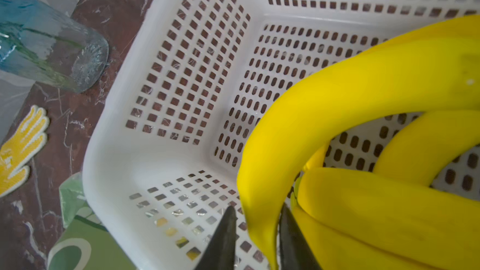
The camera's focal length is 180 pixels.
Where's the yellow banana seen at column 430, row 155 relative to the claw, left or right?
Going by the photo, right.
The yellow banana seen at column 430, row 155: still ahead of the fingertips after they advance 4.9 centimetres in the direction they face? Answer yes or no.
no
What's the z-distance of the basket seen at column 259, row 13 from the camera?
The depth is 23.3 centimetres.
